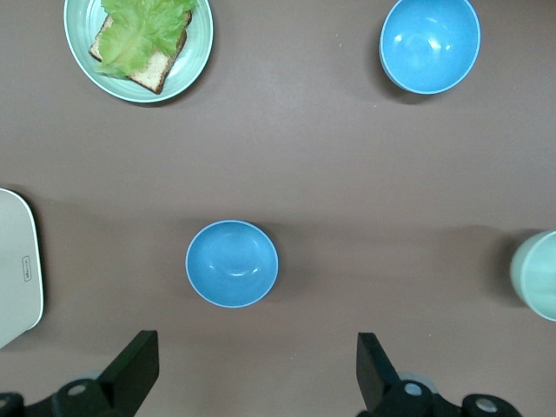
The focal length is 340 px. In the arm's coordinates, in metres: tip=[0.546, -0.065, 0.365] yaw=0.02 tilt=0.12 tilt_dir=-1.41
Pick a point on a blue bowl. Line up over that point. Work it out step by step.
Blue bowl: pixel (231, 264)
Where the gripper would land: (269, 202)
Offset right in the image ≈ -0.064 m
Offset up in the image ≈ -0.095 m
Image right, in the arm's axes = (cos(yaw), sin(yaw)) = (cos(0.02), sin(0.02)) = (1.000, 0.020)
Image up, in the arm's axes = (-sin(yaw), cos(yaw)) = (-0.020, 1.000)
Move = offset right · image right + offset up · image up = -0.064 · (1.000, 0.020) + (-0.095) · (-0.020, 1.000) = (-0.062, -0.096) m
New position = tip + move = (0.546, -0.065) + (-0.062, -0.096) = (0.484, -0.161) m
Distance to move = √((-0.062)² + (-0.096)²) = 0.114 m
Lined up already (within 0.02 m)? 0.114 ≥ 0.02, so no
